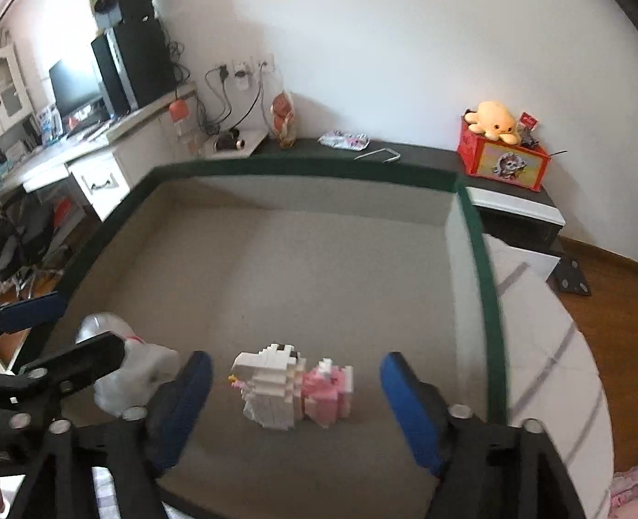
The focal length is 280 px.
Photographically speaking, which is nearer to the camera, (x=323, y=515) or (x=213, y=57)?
(x=323, y=515)

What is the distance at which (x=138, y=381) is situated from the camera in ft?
0.360

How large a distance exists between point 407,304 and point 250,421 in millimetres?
121

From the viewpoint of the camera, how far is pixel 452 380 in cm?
13.9

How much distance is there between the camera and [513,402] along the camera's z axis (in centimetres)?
12.5

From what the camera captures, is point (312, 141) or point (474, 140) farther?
point (312, 141)

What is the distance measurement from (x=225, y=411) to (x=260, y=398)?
4.3 cm

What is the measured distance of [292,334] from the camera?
169mm

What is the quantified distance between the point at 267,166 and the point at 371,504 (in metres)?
0.242

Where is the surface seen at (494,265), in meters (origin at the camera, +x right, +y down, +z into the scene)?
(0.140, 0.002, 0.195)

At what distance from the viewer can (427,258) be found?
8.06 inches

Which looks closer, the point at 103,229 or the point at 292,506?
the point at 292,506

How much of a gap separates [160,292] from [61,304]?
8.3cm

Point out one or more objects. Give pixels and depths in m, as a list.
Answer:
- yellow plush octopus (497, 120): 0.720 m

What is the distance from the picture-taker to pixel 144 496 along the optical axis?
0.118 ft

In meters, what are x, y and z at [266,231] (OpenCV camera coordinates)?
(-0.044, -0.024, 0.236)

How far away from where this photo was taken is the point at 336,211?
0.793ft

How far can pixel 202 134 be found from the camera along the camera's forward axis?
1025 mm
